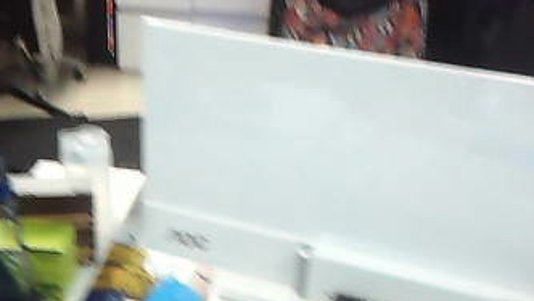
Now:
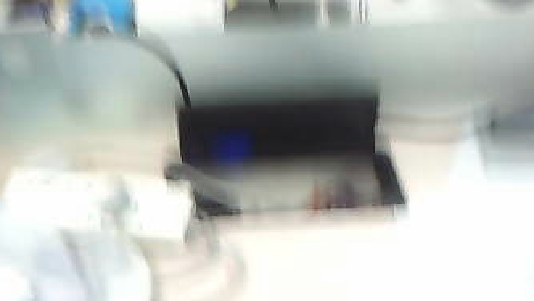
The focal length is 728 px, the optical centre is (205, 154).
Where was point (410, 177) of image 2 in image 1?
out of view
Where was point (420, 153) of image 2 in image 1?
out of view
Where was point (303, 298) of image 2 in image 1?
out of view
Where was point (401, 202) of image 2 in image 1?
out of view
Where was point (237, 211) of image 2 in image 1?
out of view
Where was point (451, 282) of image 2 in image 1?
out of view
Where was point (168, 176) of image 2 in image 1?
out of view
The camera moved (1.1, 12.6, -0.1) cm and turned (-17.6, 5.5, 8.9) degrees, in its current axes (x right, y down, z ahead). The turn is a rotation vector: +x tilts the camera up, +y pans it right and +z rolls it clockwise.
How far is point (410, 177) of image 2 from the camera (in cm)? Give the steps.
Match in image 1: out of view, so can't triangulate
Estimated depth ≈ 82.0 cm
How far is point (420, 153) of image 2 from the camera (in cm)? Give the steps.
Match in image 1: out of view, so can't triangulate
Estimated depth ≈ 84.8 cm
